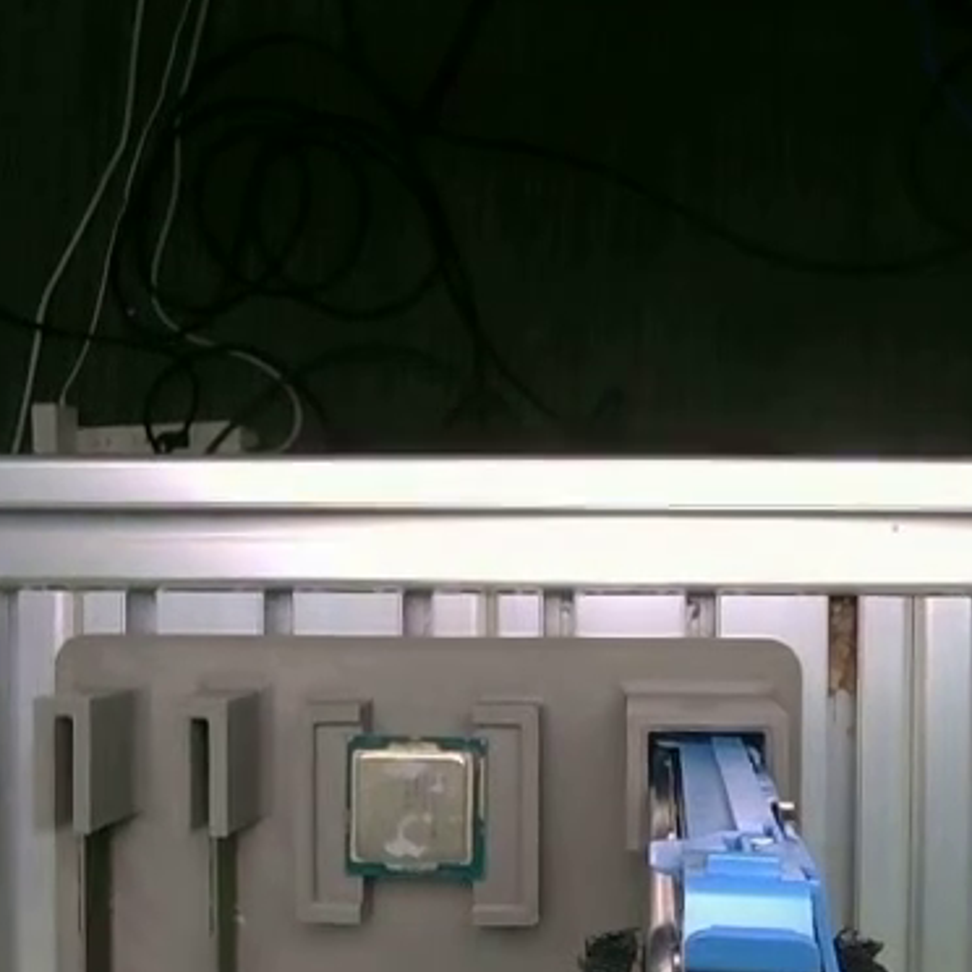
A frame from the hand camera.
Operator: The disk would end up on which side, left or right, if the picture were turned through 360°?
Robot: right
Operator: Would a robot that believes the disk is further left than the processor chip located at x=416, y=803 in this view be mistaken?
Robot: yes
